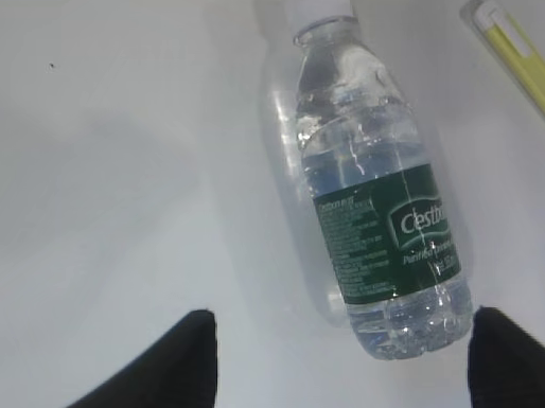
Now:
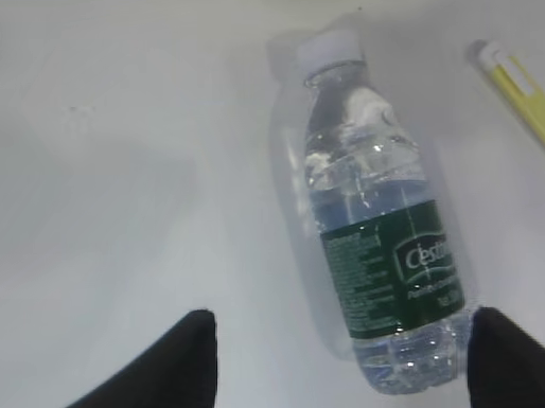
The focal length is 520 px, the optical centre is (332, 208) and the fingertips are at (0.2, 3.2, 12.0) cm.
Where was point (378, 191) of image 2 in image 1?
[372, 155]
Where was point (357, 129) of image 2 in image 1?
[350, 90]
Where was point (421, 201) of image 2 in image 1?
[416, 165]
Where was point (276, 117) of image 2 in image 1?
[265, 77]
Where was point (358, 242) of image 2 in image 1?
[352, 206]
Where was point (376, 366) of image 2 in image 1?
[372, 331]
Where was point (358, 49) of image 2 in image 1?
[350, 4]
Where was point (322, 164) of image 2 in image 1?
[314, 127]
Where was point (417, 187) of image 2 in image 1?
[411, 149]
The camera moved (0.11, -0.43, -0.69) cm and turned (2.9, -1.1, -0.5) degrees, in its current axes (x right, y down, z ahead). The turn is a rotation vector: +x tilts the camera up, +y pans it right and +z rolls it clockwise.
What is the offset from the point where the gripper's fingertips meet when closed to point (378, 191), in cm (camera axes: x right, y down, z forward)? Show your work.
In image 1: (372, 155)
Lens distortion: small
With the camera's turn undone = (372, 155) rotated by (-2.9, 1.1, 0.5) degrees = (382, 182)
Parallax in y = 182 − 191 = -9 px, too small to triangulate
Estimated depth ≈ 23.7 cm
Right of the camera = (x − centre x) × depth ÷ focal length = (378 − 332) × 23.7 ÷ 520 = 2.1 cm
Down from the camera = (y − centre y) × depth ÷ focal length = (191 − 208) × 23.7 ÷ 520 = -0.8 cm
From the fingertips = (right, down, depth) − fingertips = (2.1, -0.8, 23.7) − (0.2, 3.2, 12.0) = (1.9, -4.0, 11.7) cm
Is that point where the fingertips would close? no
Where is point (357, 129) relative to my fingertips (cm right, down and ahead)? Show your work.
In image 1: (350, 90)
Lens distortion: small
With the camera's turn undone = (350, 90) rotated by (-2.9, 1.1, 0.5) degrees = (361, 117)
Parallax in y = 117 − 129 = -12 px
Pixels from centre = 117 − 208 = -91 px
Depth = (focal length × move down − pixels from centre × move ahead) ÷ parallax = (520 × (-0.43) − (-91) × (-0.69)) ÷ (-12) = (-223.6 − 62.79) ÷ (-12) = -286.39 ÷ (-12) = 23.9 cm
Right of the camera = (x − centre x) × depth ÷ focal length = (357 − 332) × 23.9 ÷ 520 = 1.1 cm
Down from the camera = (y − centre y) × depth ÷ focal length = (129 − 208) × 23.9 ÷ 520 = -3.6 cm
From the fingertips = (right, down, depth) − fingertips = (1.1, -3.6, 23.9) − (0.2, 3.2, 12.0) = (0.9, -6.8, 11.9) cm
Is that point where the fingertips would close? no
